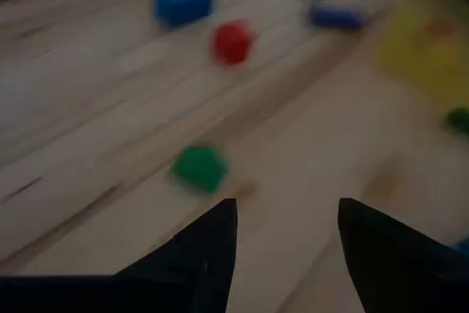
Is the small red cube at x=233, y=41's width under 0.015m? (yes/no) no
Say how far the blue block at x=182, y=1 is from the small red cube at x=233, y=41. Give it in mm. The distance is about 74mm.
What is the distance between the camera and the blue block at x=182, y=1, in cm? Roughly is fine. I'd say 32cm.
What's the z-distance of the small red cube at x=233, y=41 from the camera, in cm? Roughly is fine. Around 30cm.
